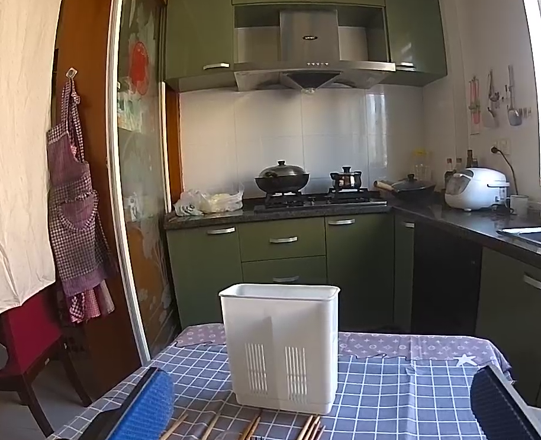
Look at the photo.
* **distance from camera to pixel (478, 280):** 1.11 m
* **distance from camera to pixel (101, 310):** 1.44 m
* **distance from camera to pixel (280, 137):** 2.44 m
* **distance from camera to pixel (472, 148):** 1.94 m
